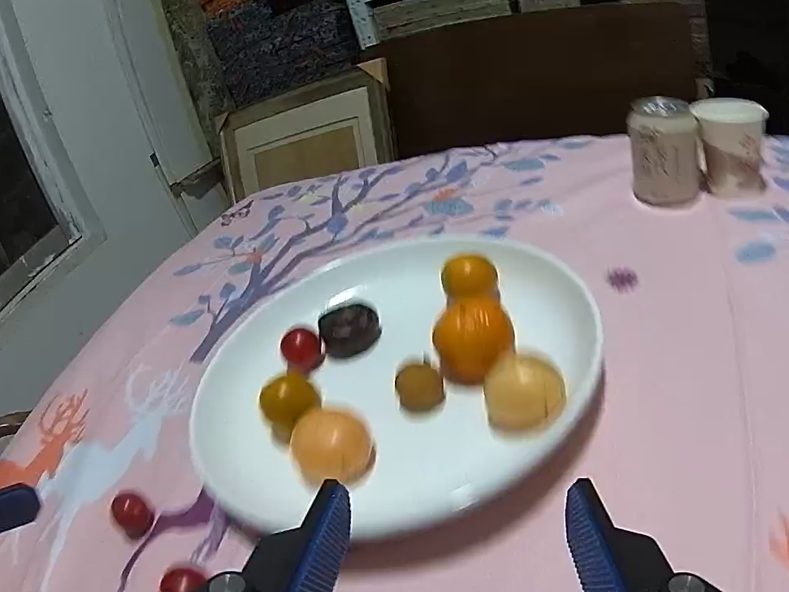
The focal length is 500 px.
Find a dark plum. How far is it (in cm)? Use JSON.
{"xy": [349, 331], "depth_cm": 32.6}
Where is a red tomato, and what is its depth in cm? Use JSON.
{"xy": [301, 349], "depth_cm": 32.2}
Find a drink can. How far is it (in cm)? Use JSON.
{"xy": [665, 152], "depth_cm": 38.1}
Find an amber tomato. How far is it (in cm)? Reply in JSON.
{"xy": [288, 398], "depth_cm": 27.0}
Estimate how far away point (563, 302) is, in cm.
30.5
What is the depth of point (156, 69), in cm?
119.3
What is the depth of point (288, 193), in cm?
68.3
